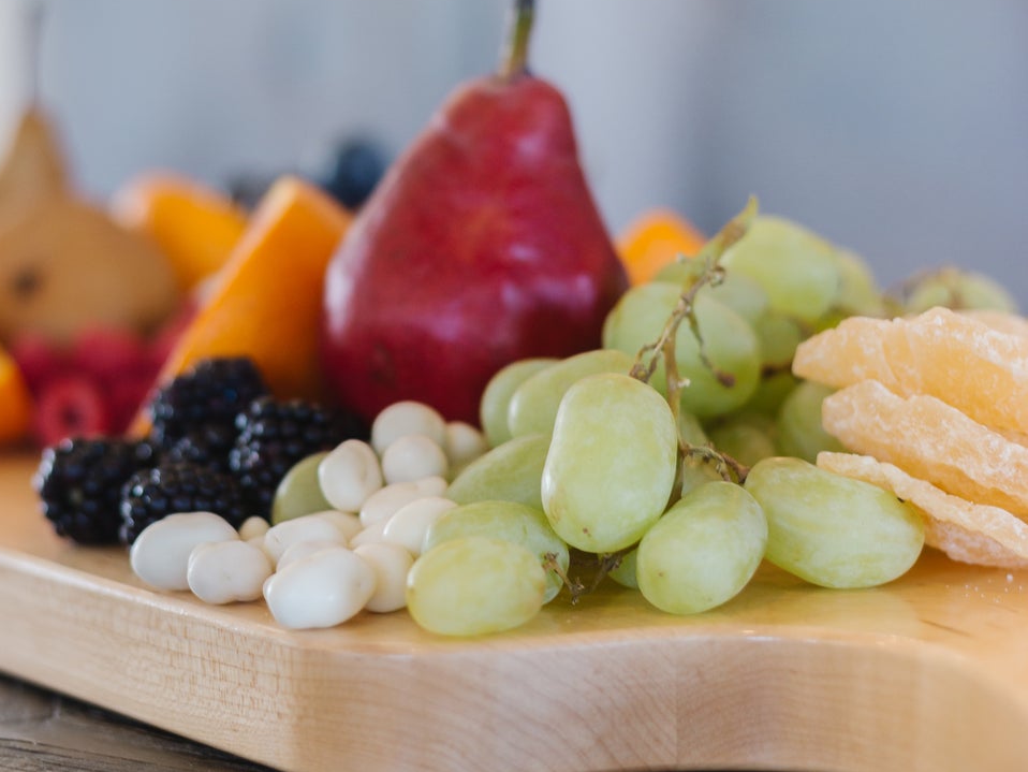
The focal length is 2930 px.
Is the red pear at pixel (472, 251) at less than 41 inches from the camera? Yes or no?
Yes
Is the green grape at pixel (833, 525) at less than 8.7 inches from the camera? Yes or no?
No
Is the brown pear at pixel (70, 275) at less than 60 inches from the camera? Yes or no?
Yes
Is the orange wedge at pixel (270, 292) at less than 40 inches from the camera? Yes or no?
Yes
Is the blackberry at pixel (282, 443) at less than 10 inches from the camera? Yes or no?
No
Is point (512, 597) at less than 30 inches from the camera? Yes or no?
Yes
